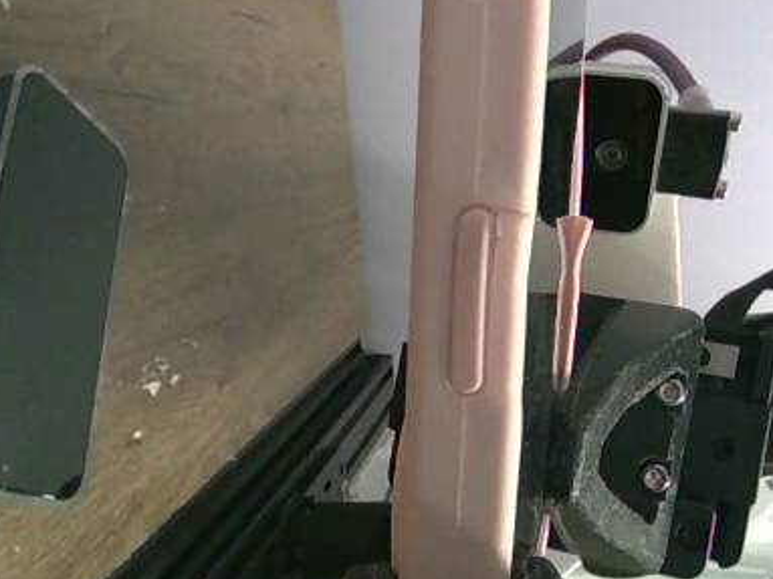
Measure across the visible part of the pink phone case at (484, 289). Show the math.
Physical size ≈ 1.1 cm
Edge pixels: (413, 286), (526, 291)
Size in the image = √((526 − 413)² + (291 − 286)²) = 113 px
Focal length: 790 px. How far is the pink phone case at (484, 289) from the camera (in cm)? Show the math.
Depth = focal length × physical size ÷ size in the image = 790 × 1.1 ÷ 113 = 7.7 cm
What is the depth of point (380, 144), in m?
0.755
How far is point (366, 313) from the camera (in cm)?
74.0
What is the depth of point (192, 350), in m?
0.406
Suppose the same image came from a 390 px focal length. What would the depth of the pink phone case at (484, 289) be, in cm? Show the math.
Depth = focal length × physical size ÷ size in the image = 390 × 1.1 ÷ 113 = 3.8 cm
